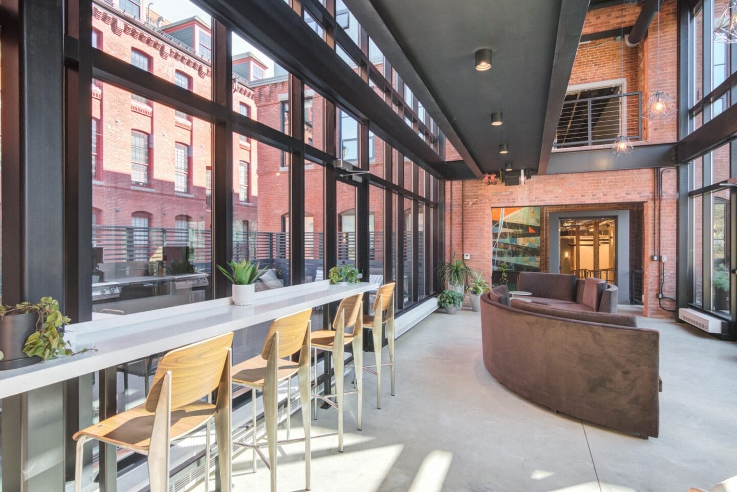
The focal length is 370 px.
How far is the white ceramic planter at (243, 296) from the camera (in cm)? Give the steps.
Edges: (231, 294), (254, 294)
Real span ≈ 15.0 cm
Apparent span = 254 − 231 = 23 px
Distance = focal length × real span ÷ apparent span = 370 × 15.0 ÷ 23 = 241.3 cm
